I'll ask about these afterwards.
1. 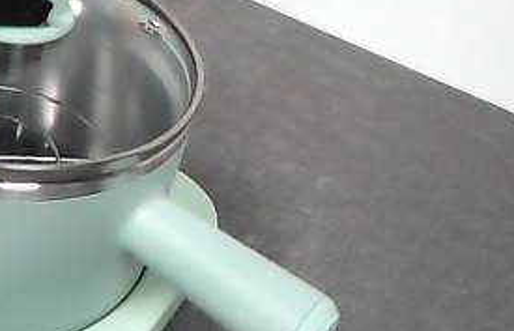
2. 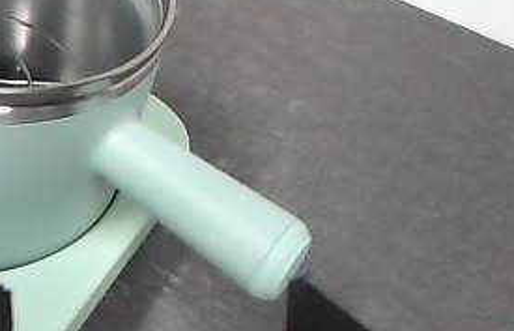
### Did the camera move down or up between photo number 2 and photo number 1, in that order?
up

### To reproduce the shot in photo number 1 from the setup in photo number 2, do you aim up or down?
up

